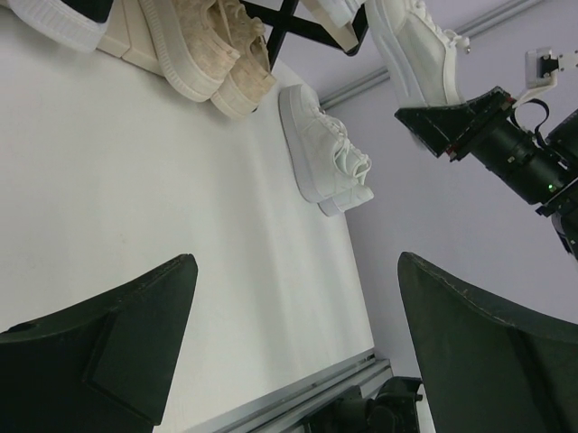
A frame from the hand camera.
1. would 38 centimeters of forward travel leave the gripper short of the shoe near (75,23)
no
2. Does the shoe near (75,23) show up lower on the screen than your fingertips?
no
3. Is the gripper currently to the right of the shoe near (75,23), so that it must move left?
yes
